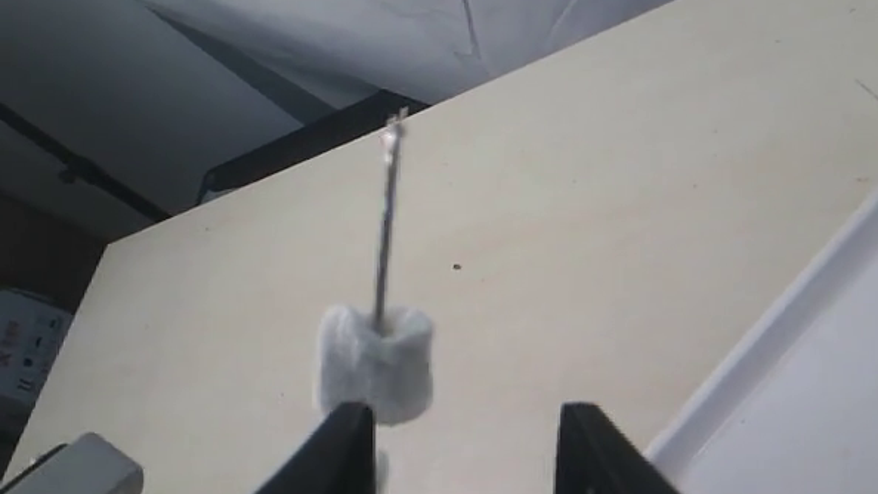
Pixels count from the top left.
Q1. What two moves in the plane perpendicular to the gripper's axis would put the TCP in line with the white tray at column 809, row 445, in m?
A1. right: 0.149 and down: 0.114

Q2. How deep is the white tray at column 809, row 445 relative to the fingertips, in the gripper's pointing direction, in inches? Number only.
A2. 6.5

